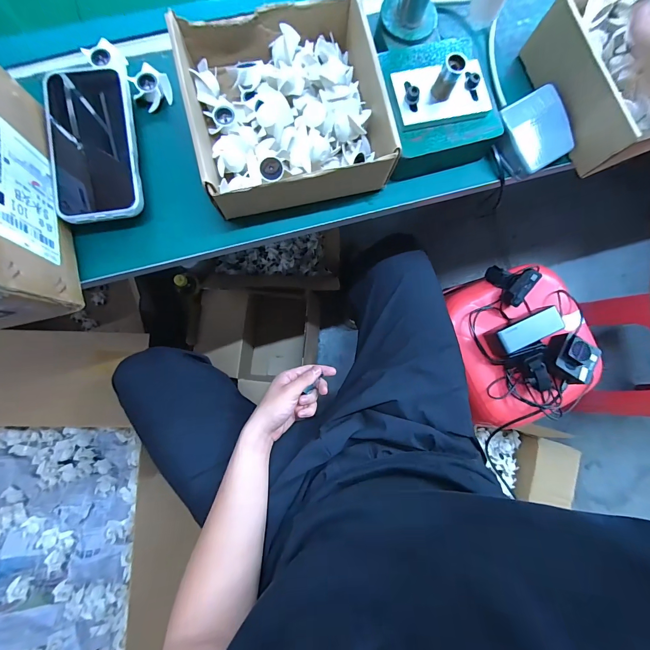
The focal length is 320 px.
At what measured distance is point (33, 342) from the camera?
2.223 ft

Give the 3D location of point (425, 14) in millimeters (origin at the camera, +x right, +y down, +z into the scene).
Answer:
(114, -351, 356)

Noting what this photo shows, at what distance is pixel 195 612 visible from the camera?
1.146ft

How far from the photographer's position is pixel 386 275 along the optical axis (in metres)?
0.544

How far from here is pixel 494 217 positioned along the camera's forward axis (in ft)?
3.646

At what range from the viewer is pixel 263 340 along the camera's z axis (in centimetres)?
106.6

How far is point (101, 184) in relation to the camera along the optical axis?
42.5 cm

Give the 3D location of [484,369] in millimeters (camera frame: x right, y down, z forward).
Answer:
(318, 88, 627)

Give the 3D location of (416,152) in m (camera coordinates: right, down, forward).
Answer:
(0.099, -0.187, 0.341)

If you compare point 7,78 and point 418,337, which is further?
point 418,337

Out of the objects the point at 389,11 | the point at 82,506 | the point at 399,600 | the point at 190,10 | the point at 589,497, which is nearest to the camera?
the point at 399,600

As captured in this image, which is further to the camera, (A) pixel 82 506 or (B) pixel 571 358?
(A) pixel 82 506

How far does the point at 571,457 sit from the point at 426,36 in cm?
110.5

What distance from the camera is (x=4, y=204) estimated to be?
260mm

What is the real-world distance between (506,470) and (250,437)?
920 mm

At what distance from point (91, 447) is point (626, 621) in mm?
878

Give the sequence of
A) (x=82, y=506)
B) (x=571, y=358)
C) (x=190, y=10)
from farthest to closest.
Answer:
(x=82, y=506) > (x=571, y=358) > (x=190, y=10)

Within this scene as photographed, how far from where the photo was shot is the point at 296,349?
3.582 ft

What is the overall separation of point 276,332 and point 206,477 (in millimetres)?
639

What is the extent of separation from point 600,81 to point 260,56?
14.68 inches

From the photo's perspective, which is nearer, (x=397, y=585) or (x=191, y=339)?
(x=397, y=585)

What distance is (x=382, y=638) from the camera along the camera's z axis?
0.221 meters
